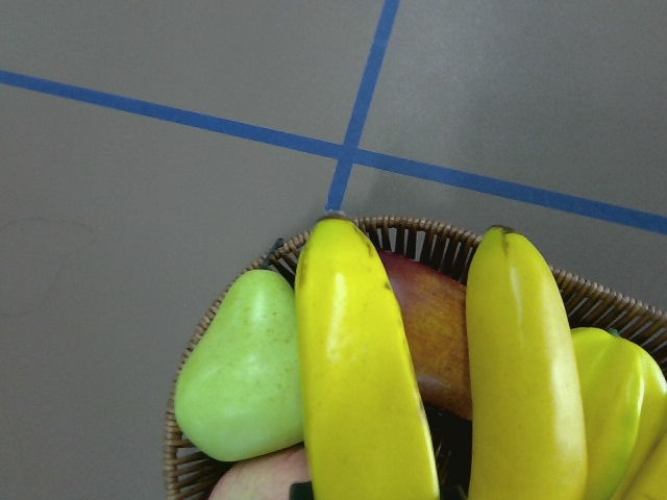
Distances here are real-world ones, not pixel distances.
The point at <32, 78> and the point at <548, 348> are 38.9 centimeters apart.
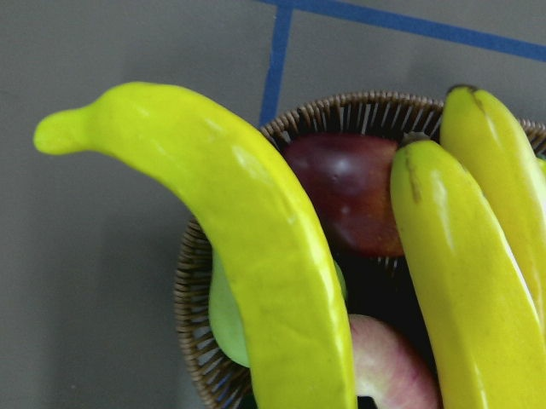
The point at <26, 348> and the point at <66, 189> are 10.9 centimeters apart.
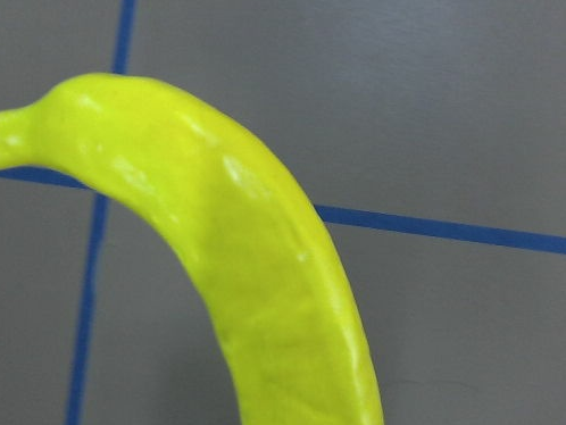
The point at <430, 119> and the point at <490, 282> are 10.7 centimeters apart.
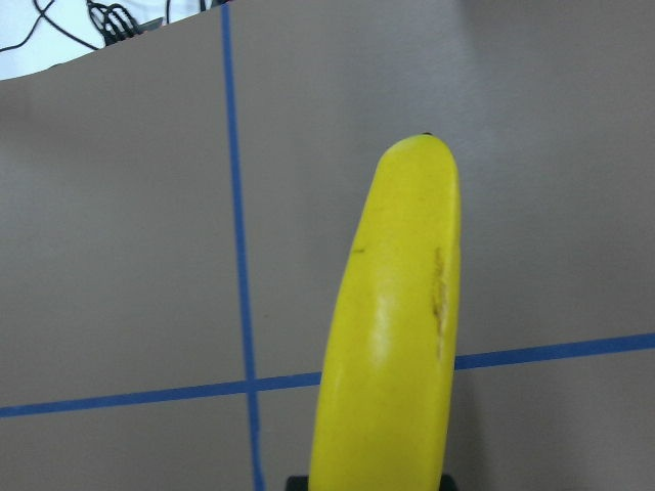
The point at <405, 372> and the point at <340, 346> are 2.2 centimeters apart.
